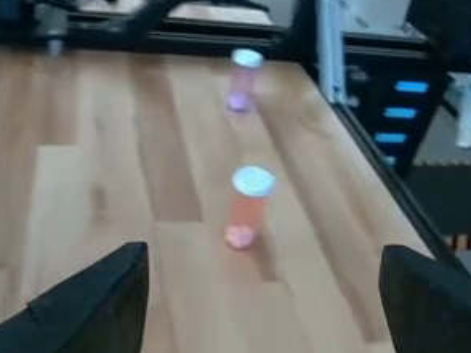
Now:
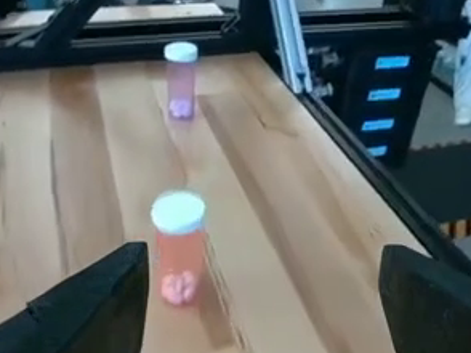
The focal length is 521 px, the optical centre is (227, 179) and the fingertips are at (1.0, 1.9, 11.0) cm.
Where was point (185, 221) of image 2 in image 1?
[259, 187]
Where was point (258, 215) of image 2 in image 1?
[296, 194]
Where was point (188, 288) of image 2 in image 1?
[247, 238]
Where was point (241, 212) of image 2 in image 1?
[284, 189]
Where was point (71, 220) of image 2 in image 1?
[156, 178]
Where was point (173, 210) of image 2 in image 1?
[250, 178]
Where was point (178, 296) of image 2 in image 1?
[239, 242]
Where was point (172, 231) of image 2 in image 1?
[249, 193]
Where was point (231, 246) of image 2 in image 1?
[276, 213]
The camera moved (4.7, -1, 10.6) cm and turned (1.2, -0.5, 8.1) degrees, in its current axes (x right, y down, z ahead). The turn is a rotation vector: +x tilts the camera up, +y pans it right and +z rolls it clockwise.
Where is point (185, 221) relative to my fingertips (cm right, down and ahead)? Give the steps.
Match in image 1: (259, 187)
Lens distortion: small
Corrected for the turn = (259, 187) rotated by (-1.2, 0.5, -8.1) degrees = (265, 193)
Shift in x = 265 − 185 = 80 px
Pixels from centre = 265 − 227 = 38 px
Depth = (focal length × move right − pixels from centre × move ahead) ÷ shift = (521 × 4.7 − 38 × 10.6) ÷ 80 = (2448.7 − 402.8) ÷ 80 = 2045.9 ÷ 80 = 25.6 cm
Right of the camera = (x − centre x) × depth ÷ focal length = (185 − 227) × 25.6 ÷ 521 = -2.1 cm
Down from the camera = (y − centre y) × depth ÷ focal length = (221 − 179) × 25.6 ÷ 521 = 2.1 cm
Offset = (right, down, depth) − fingertips = (-2.1, 2.1, 25.6) − (1.0, 1.9, 11.0) = (-3.1, 0.2, 14.6) cm
Between the fingers? no
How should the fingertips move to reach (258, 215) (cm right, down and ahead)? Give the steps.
Match in image 1: (296, 194)
Lens distortion: small
Corrected for the turn = (296, 194) rotated by (-1.2, 0.5, -8.1) degrees = (303, 195)
Shift in x = 303 − 258 = 45 px
Pixels from centre = 303 − 227 = 76 px
Depth = (focal length × move right − pixels from centre × move ahead) ÷ shift = (521 × 4.7 − 76 × 10.6) ÷ 45 = (2448.7 − 805.6) ÷ 45 = 1643.1 ÷ 45 = 36.5 cm
Right of the camera = (x − centre x) × depth ÷ focal length = (258 − 227) × 36.5 ÷ 521 = 2.2 cm
Down from the camera = (y − centre y) × depth ÷ focal length = (215 − 179) × 36.5 ÷ 521 = 2.5 cm
Offset = (right, down, depth) − fingertips = (2.2, 2.5, 36.5) − (1.0, 1.9, 11.0) = (1.2, 0.6, 25.5) cm
Between the fingers? no
